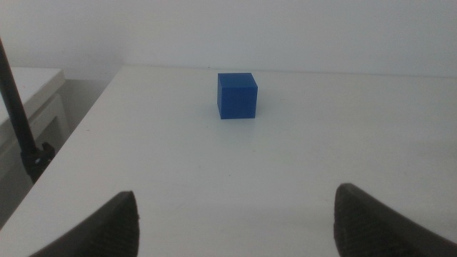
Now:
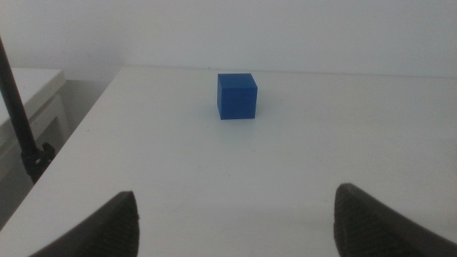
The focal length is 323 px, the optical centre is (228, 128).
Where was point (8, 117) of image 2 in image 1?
[7, 116]
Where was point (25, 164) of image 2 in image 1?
[24, 164]
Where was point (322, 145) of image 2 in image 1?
[322, 145]
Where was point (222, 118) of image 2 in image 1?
[222, 117]
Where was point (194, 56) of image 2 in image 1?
[194, 55]
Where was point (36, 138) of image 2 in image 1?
[36, 137]
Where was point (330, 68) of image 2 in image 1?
[331, 67]
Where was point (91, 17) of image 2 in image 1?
[90, 16]
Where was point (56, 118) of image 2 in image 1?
[56, 117]
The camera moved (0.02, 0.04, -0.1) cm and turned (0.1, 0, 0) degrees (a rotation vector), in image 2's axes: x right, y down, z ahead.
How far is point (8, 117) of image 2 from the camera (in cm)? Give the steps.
Same point in image 1: (7, 116)
Lens distortion: small
With the camera's turn undone = (7, 116) rotated by (-0.1, 0, 0) degrees = (7, 117)
Parallax in x = 7 - 8 = -1 px, too small to triangulate
Estimated depth: about 45.0 cm
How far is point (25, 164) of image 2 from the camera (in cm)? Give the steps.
Same point in image 1: (24, 164)
Lens distortion: small
With the camera's turn undone = (24, 164) rotated by (-0.1, 0, 0) degrees = (24, 165)
Parallax in x = 24 - 25 = -1 px, too small to triangulate
Estimated depth: about 46.8 cm
